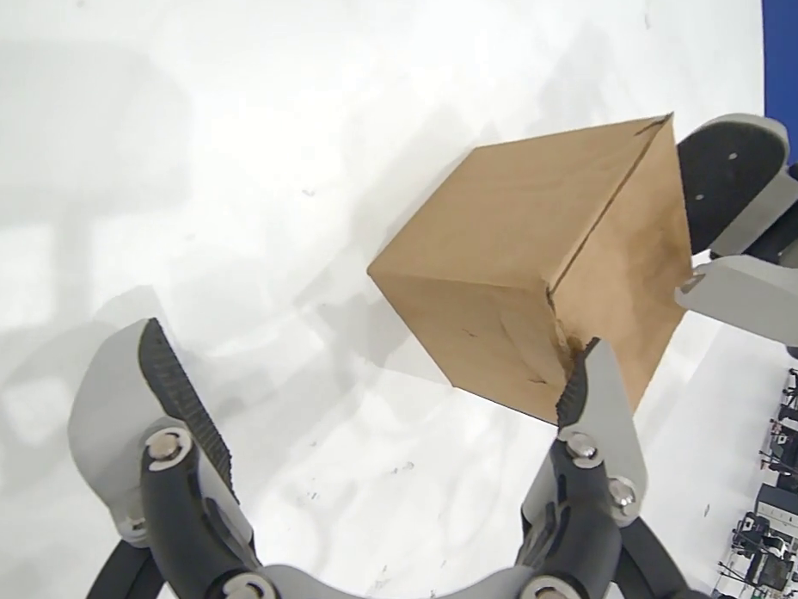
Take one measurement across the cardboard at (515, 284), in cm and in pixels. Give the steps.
Physical size ≈ 11.5 cm
Edge pixels: (392, 305), (689, 255)
Size in the image = √((689 − 392)² + (305 − 255)²) = 301 px
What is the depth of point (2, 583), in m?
0.105
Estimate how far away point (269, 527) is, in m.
0.157
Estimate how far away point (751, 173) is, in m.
0.148
